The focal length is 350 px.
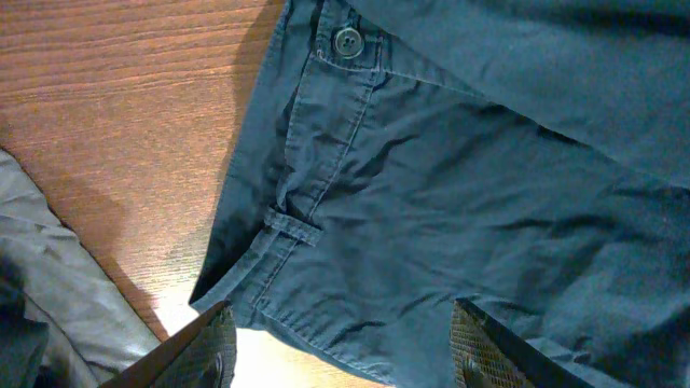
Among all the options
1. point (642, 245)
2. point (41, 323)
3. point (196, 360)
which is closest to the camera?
point (196, 360)

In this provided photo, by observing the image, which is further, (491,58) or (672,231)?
(672,231)

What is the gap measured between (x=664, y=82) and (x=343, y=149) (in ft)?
0.553

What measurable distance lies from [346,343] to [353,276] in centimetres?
4.9

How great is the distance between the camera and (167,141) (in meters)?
0.225

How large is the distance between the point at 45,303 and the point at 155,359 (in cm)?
24.6

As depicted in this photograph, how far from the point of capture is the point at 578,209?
22.4 centimetres

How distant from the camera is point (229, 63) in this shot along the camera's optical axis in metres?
0.212

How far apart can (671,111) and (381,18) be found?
0.519 feet

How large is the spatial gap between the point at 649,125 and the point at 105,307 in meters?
0.356

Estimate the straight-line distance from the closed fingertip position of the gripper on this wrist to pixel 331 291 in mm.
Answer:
140

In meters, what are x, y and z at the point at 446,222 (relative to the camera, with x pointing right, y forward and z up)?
(0.065, 0.227, -0.018)

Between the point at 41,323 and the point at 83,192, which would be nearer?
the point at 41,323

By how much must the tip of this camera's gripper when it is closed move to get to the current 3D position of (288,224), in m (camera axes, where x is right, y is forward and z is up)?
(-0.035, 0.122, 0.015)

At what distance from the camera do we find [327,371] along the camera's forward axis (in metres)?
0.282

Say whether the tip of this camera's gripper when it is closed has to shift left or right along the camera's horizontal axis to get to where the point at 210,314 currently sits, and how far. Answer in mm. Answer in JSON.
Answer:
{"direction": "left", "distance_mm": 31}

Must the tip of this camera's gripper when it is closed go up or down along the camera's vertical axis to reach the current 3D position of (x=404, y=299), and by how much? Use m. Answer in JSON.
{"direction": "down", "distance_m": 0.036}

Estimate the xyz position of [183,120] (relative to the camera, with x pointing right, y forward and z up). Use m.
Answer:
(-0.103, 0.221, 0.047)

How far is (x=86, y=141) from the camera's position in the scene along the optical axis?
0.223 m

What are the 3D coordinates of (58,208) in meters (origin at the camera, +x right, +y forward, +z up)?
(-0.196, 0.235, -0.009)

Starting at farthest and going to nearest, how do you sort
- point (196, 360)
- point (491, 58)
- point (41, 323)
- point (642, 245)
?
point (642, 245), point (41, 323), point (491, 58), point (196, 360)

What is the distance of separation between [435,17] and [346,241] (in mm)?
137

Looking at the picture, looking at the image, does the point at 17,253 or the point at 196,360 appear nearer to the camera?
the point at 196,360

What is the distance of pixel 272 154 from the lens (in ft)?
0.679

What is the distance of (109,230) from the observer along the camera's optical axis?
0.241m

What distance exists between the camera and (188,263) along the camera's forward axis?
0.250m

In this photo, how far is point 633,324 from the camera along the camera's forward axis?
227 mm
